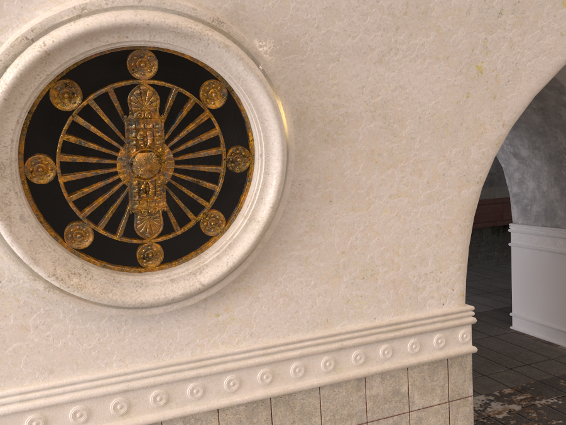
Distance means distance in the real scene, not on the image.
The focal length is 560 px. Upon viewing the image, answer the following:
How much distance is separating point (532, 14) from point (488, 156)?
0.69 meters

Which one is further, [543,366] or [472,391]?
[543,366]

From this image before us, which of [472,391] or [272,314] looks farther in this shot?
[472,391]

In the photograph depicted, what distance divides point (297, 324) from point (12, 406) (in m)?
1.22

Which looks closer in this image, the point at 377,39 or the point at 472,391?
the point at 377,39

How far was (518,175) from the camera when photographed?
20.0 feet

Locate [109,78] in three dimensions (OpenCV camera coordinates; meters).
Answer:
(-0.74, -0.58, 2.42)

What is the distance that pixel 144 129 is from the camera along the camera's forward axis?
6.95ft

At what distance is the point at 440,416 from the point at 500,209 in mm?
11320

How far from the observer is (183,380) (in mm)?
2418

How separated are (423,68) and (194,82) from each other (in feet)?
3.32

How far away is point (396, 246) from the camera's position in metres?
2.74

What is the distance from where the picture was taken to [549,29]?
2.58 metres

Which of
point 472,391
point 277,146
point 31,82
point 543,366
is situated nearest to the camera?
point 31,82

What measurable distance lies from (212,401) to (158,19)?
1.61 m

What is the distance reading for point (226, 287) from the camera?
2.46 metres

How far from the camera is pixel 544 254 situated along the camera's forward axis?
232 inches

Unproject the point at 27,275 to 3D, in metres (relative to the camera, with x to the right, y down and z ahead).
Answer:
(-0.95, 0.24, 2.09)

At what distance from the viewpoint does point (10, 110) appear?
1880 mm

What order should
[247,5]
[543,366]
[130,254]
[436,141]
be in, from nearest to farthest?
[247,5] → [130,254] → [436,141] → [543,366]

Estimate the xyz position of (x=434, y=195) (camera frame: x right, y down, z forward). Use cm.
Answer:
(75, -8, 275)

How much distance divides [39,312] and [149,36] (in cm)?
114

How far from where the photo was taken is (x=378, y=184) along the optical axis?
2.62m
